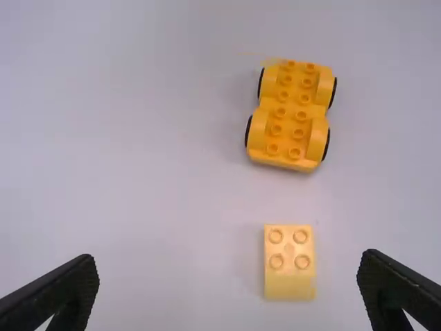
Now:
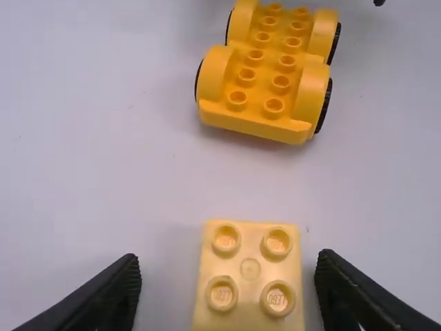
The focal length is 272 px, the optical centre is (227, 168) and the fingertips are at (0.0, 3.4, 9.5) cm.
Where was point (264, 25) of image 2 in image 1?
[284, 83]
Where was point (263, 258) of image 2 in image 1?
[294, 243]
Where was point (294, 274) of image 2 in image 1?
[309, 250]
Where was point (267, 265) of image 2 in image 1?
[297, 246]
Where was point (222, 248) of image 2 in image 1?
[274, 240]
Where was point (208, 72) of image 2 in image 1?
[254, 132]
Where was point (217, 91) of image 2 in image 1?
[260, 144]
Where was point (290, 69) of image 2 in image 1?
[303, 121]
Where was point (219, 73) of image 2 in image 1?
[261, 132]
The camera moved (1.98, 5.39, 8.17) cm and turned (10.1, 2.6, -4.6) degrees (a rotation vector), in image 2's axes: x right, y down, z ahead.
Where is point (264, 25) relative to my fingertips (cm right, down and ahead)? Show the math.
In image 1: (284, 83)
Lens distortion: small
Corrected for the turn = (284, 83) rotated by (-10.1, -2.6, 4.6) degrees = (274, 138)
Parallax in y = 138 - 25 = 113 px
Pixels from centre = 138 - 168 = -30 px
Depth = (focal length * move down - pixels from centre * move ahead) / parallax = (272 * 5.39 - (-30) * 8.17) / 113 = (1466.08 - (-245.1)) / 113 = 1711.18 / 113 = 15.1 cm
Right of the camera = (x - centre x) * depth / focal length = (264 - 227) * 15.1 / 272 = 2.1 cm
Down from the camera = (y - centre y) * depth / focal length = (25 - 168) * 15.1 / 272 = -7.9 cm
Offset = (right, down, depth) - fingertips = (2.1, -7.9, 15.1) - (0.0, 3.4, 9.5) = (2.1, -11.3, 5.6) cm
Between the fingers? no
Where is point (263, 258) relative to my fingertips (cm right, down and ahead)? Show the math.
In image 1: (294, 243)
Lens distortion: small
Corrected for the turn = (294, 243) rotated by (-10.1, -2.6, 4.6) degrees = (277, 302)
Parallax in y = 302 - 258 = 44 px
Pixels from centre = 302 - 168 = 134 px
Depth = (focal length * move down - pixels from centre * move ahead) / parallax = (272 * 5.39 - 134 * 8.17) / 44 = (1466.08 - 1094.78) / 44 = 371.3 / 44 = 8.4 cm
Right of the camera = (x - centre x) * depth / focal length = (263 - 227) * 8.4 / 272 = 1.1 cm
Down from the camera = (y - centre y) * depth / focal length = (258 - 168) * 8.4 / 272 = 2.8 cm
Offset = (right, down, depth) - fingertips = (1.1, 2.8, 8.4) - (0.0, 3.4, 9.5) = (1.1, -0.6, -1.1) cm
Between the fingers? yes
